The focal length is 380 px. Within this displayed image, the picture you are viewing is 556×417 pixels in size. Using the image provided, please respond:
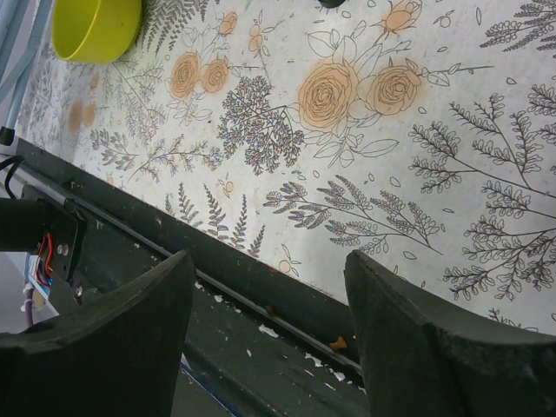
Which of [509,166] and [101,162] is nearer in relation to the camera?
[509,166]

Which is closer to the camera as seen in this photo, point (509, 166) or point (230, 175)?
point (509, 166)

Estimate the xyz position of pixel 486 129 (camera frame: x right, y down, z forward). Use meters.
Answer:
(0.091, -0.035, 0.165)

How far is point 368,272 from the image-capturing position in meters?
0.116

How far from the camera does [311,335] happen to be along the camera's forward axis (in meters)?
0.215

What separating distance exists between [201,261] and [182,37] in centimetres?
19.1

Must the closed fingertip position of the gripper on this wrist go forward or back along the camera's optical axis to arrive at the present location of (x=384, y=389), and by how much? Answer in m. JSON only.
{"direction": "back", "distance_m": 0.048}

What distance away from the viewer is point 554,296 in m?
0.144

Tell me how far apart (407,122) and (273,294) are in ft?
0.414

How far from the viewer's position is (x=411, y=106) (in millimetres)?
188

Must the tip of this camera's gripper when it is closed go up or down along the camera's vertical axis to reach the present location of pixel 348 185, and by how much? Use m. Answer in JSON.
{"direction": "up", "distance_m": 0.032}

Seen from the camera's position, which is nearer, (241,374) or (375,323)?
(375,323)

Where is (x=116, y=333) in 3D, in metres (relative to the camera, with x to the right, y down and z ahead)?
(-0.033, 0.026, 0.076)

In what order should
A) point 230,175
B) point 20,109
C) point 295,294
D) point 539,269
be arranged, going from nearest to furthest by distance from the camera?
point 539,269
point 295,294
point 230,175
point 20,109

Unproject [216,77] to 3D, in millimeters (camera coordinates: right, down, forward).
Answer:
(-47, -99, 285)

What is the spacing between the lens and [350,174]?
0.671 feet

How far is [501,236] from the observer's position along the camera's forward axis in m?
0.157

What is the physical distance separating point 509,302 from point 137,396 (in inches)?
5.64

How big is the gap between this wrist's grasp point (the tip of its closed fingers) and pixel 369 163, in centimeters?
8.3

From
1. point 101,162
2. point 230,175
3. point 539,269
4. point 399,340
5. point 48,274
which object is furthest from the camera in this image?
point 48,274

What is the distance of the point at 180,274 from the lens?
127 mm

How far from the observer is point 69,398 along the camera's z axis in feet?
0.195

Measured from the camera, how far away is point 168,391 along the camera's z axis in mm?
113

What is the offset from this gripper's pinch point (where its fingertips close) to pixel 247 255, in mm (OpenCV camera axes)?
(-17, 11, 101)

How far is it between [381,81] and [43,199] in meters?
0.431

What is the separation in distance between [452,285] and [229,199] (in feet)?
0.497

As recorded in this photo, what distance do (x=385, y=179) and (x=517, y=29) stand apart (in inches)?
3.30
